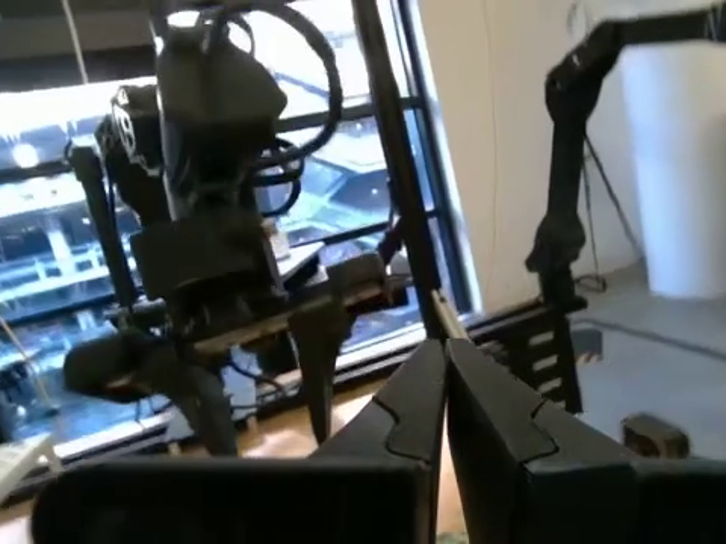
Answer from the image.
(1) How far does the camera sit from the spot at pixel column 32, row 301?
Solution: 2.96m, roughly.
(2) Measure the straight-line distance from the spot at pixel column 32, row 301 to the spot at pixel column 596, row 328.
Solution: The distance is about 3.36m.
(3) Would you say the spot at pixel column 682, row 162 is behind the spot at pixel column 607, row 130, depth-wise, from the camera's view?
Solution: nope
